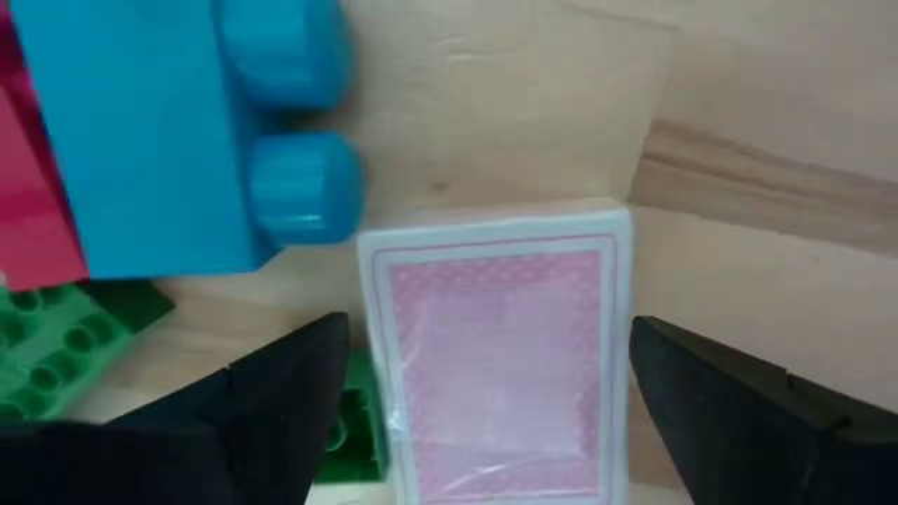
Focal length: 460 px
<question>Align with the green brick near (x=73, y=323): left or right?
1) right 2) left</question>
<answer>2) left</answer>
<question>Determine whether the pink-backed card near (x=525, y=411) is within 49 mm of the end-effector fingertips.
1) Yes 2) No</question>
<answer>1) Yes</answer>
